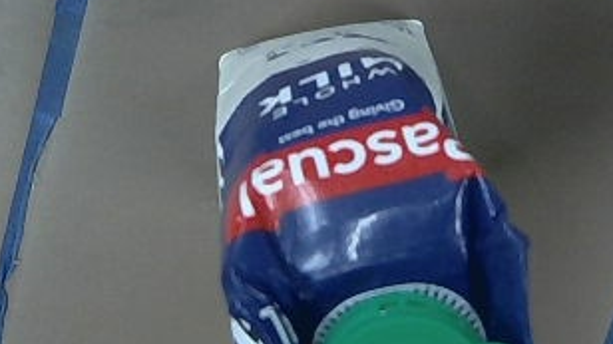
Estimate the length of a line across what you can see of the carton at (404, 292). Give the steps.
True size ≈ 5.4 cm
Opposite edges: (232, 323), (526, 271)
Size in the image = √((526 − 232)² + (323 − 271)²) = 299 px
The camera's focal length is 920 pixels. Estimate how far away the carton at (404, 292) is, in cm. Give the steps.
Depth = focal length × true size ÷ size in the image = 920 × 5.4 ÷ 299 = 16.6 cm
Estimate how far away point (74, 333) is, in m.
0.36
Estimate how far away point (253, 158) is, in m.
0.19
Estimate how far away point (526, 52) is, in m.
0.34
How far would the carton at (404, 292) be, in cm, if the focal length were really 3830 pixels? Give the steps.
Depth = focal length × true size ÷ size in the image = 3830 × 5.4 ÷ 299 = 69.2 cm
